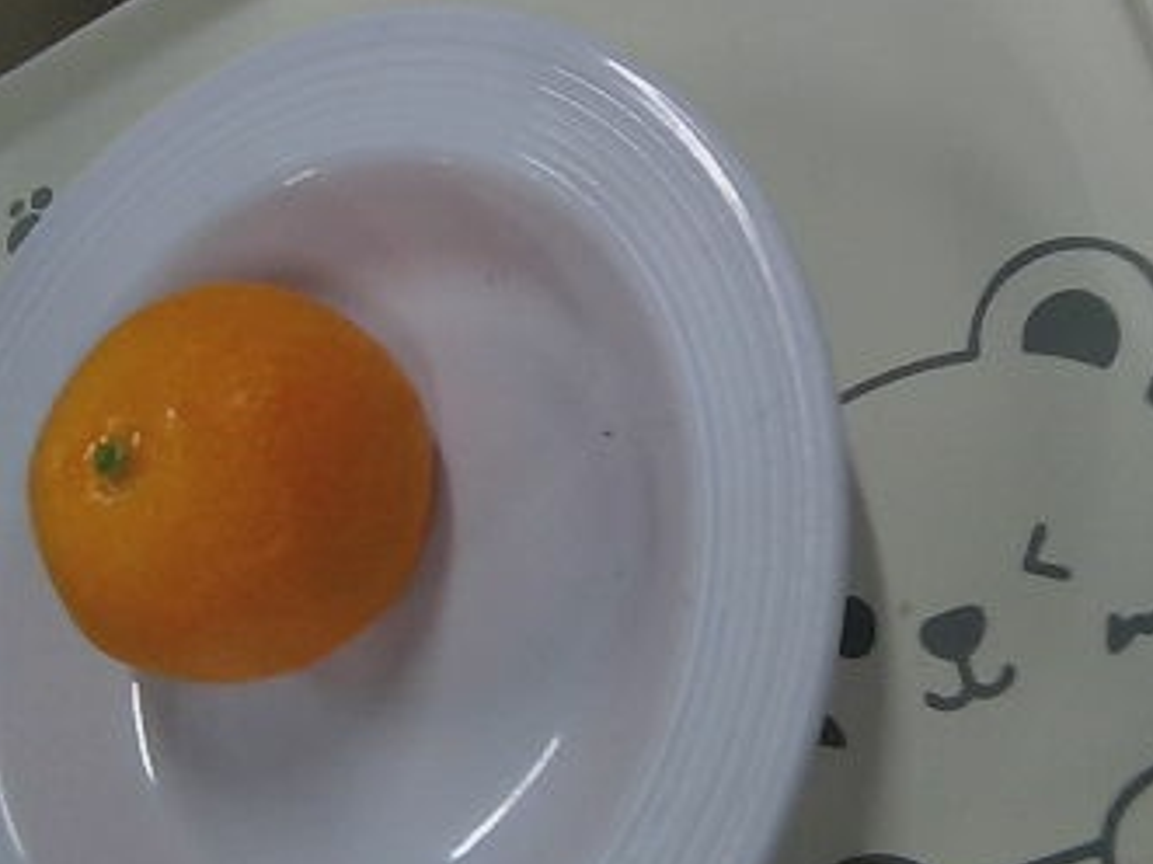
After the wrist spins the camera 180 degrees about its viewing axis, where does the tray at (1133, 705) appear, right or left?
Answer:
left
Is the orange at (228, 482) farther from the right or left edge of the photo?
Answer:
right
